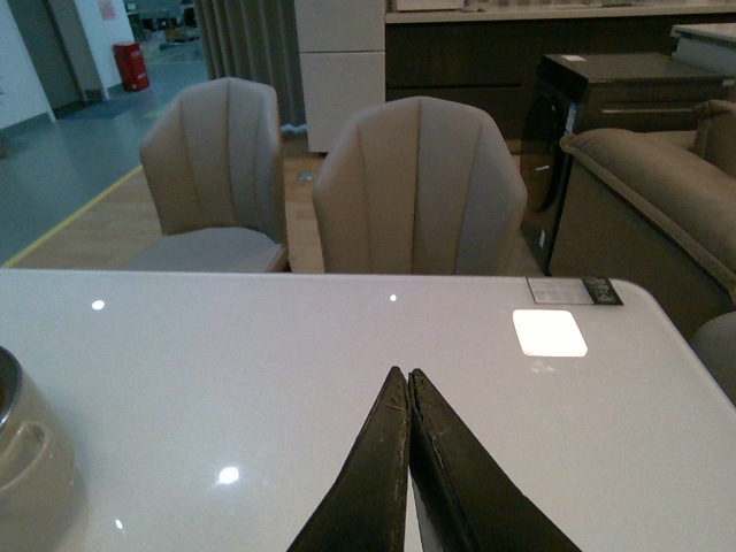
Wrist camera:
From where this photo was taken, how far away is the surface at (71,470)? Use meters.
0.430 meters.
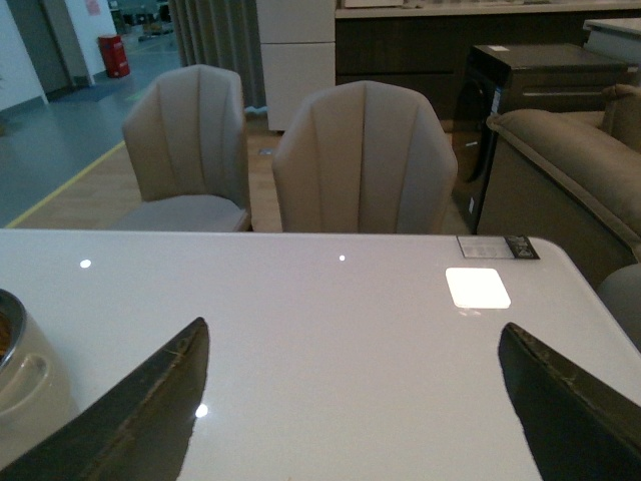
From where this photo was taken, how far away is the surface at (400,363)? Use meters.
0.533 meters.
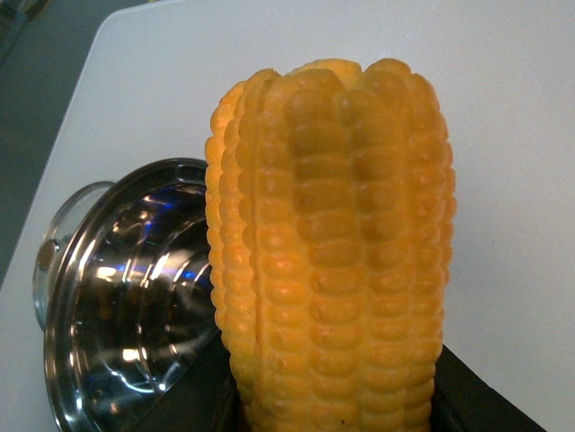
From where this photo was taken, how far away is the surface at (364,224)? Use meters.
0.061 meters.
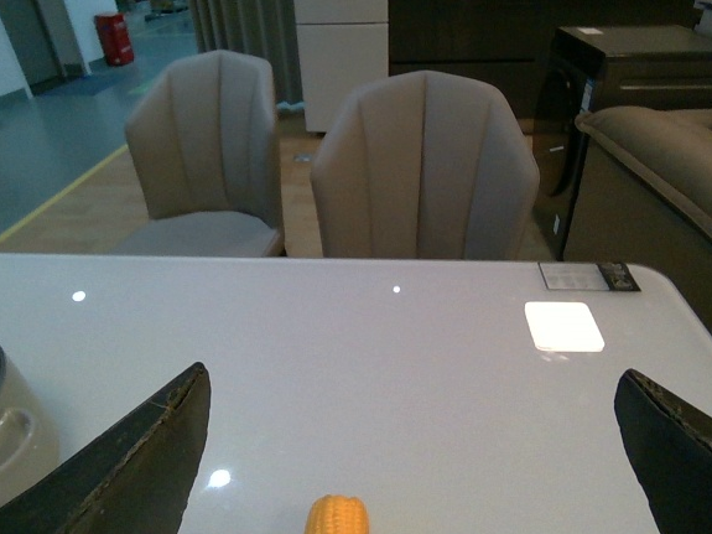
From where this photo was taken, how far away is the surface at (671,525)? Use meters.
0.081 meters.
